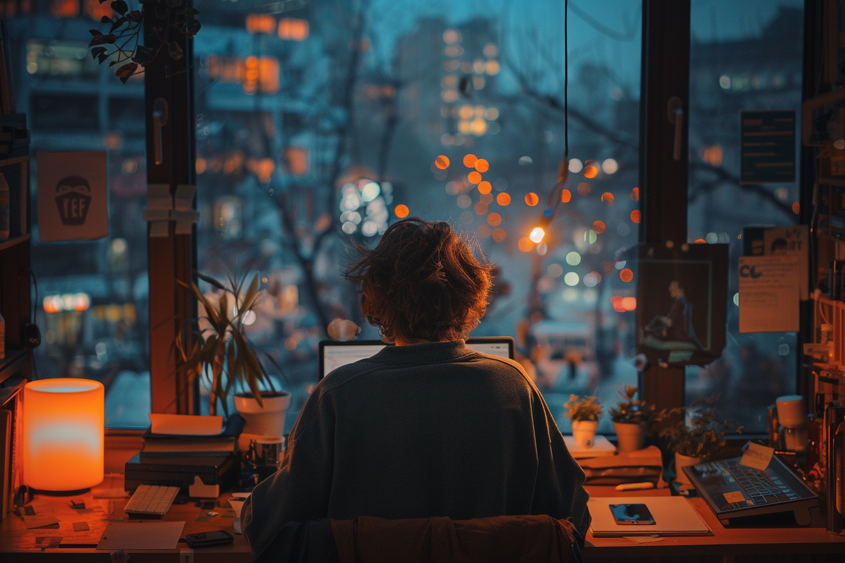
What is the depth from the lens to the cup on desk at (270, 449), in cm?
229.5
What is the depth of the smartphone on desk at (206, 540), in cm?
191.2
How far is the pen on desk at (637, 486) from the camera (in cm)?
234.4
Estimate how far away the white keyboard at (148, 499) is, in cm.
213.1
